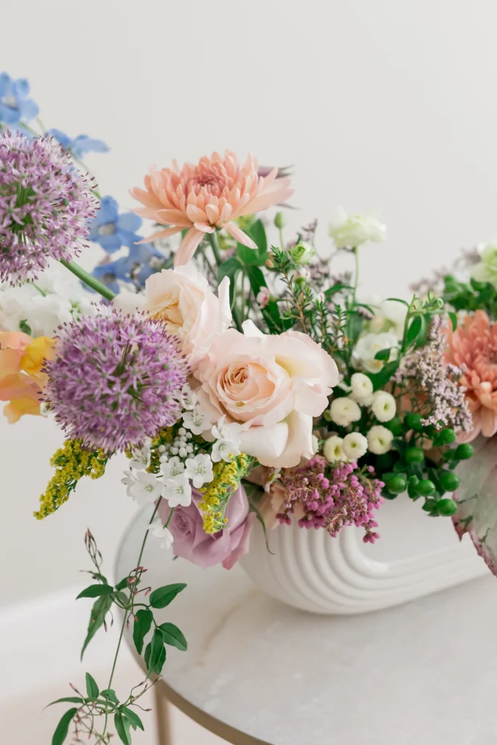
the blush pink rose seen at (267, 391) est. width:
3.9 in.
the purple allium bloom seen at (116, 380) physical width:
3.5 in.
